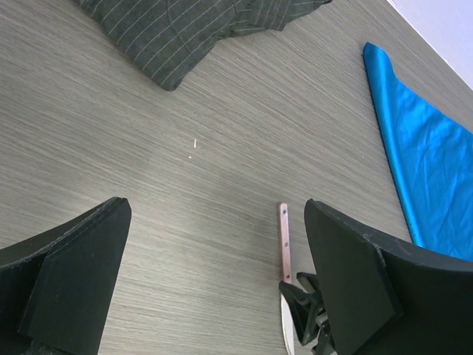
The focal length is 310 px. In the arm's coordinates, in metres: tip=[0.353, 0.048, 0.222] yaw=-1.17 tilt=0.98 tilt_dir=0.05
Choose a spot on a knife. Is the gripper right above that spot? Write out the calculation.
Knife: at (289, 338)
Going straight down, the gripper lands at: (132, 188)
Offset right in the image ≈ 0.222 m
Offset up in the image ≈ -0.223 m
Image right, in the arm's axes = (cos(yaw), sin(yaw)) = (cos(-1.17), sin(-1.17)) = (0.390, -0.921)
Image up, in the arm's axes = (-sin(yaw), cos(yaw)) = (0.921, 0.390)
Move = offset right × image right + offset up × image up = 0.222 × (0.390, -0.921) + (-0.223) × (0.921, 0.390) = (-0.119, -0.291) m
New position = tip + move = (0.353, 0.048) + (-0.119, -0.291) = (0.234, -0.243) m
Distance to move = √((-0.119)² + (-0.291)²) = 0.314 m
Lined up (within 0.02 m)? 0.314 ≥ 0.02, so no
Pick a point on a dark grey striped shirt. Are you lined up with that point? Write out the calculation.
Dark grey striped shirt: at (165, 22)
Going straight down, the gripper lands at: (132, 188)
Offset right in the image ≈ 0.022 m
Offset up in the image ≈ 0.164 m
Image right, in the arm's axes = (cos(yaw), sin(yaw)) = (cos(-1.17), sin(-1.17)) = (0.390, -0.921)
Image up, in the arm's axes = (-sin(yaw), cos(yaw)) = (0.921, 0.390)
Move = offset right × image right + offset up × image up = 0.022 × (0.390, -0.921) + 0.164 × (0.921, 0.390) = (0.160, 0.044) m
New position = tip + move = (0.353, 0.048) + (0.160, 0.044) = (0.513, 0.092) m
Distance to move = √(0.160² + 0.044²) = 0.166 m
Lined up (within 0.02 m)? 0.166 ≥ 0.02, so no
